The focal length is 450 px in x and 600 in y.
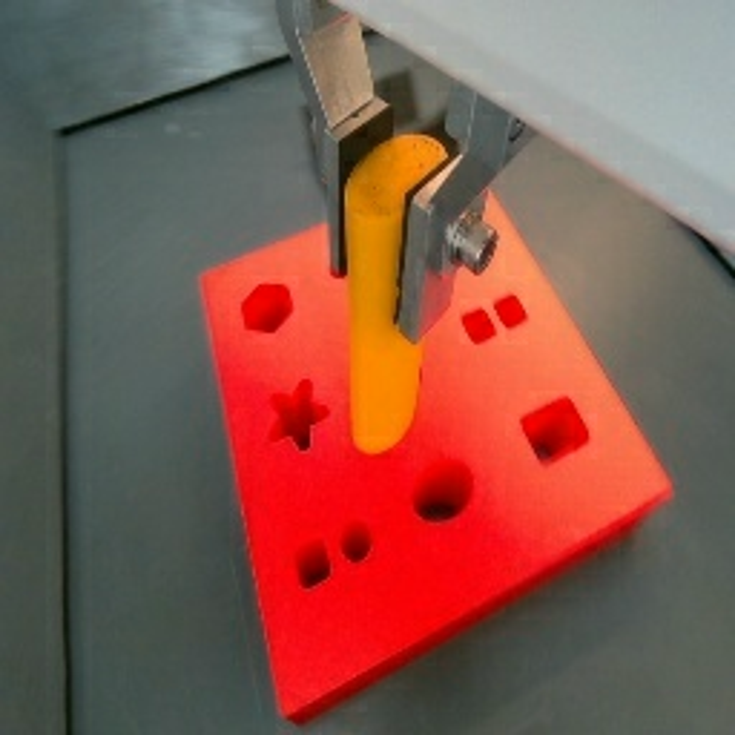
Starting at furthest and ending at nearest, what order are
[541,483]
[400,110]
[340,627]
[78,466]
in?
1. [400,110]
2. [78,466]
3. [541,483]
4. [340,627]

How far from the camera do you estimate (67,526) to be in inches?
11.85

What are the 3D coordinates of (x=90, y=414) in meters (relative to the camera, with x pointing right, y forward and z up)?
(-0.203, 0.337, -0.025)

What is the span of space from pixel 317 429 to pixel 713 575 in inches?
9.91

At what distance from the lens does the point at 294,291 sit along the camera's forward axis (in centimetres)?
31.6

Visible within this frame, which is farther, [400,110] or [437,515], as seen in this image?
[400,110]

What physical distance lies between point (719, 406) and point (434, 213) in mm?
326

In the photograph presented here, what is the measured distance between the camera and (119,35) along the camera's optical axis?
0.479 meters

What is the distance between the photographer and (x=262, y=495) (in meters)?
0.254

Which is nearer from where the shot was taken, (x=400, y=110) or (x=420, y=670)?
(x=420, y=670)

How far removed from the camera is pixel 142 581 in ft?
0.932

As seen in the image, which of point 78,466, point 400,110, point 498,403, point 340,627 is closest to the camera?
point 340,627

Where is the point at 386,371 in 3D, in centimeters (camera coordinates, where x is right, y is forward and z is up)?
(0.9, 15.6, 0.0)

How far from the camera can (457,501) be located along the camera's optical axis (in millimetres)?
277

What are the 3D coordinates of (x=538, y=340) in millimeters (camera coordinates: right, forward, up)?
(116, 291, 15)

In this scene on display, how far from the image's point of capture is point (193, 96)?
0.512 metres

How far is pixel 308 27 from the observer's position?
0.358 feet

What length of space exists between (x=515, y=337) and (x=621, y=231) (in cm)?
18.4

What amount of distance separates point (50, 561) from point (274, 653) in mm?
164

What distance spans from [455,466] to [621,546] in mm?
120

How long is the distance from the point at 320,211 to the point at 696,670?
0.371 m

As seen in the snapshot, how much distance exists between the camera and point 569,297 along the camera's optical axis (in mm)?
368

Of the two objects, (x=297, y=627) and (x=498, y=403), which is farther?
(x=498, y=403)
